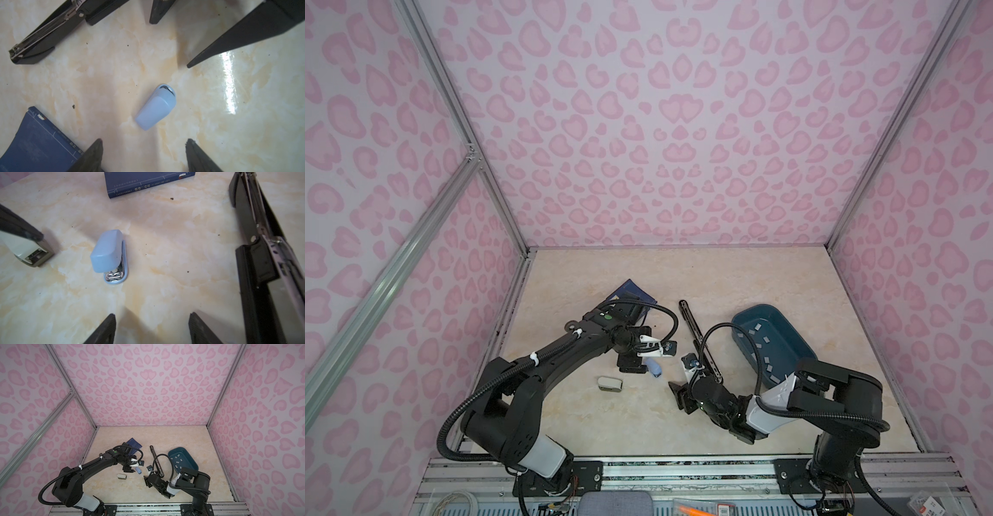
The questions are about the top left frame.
- Would the gripper have to move left or right to meet the small pale blue plastic stapler @ (156,109)?
- right
- Estimate the sideways and vertical offset of the dark blue book @ (38,146) from the gripper's line of sight.
- left 7.4in, down 4.1in
- Depth to the dark blue book @ (38,146), please.
- 8.1in
- i need the depth for the small pale blue plastic stapler @ (156,109)
- 5.0in
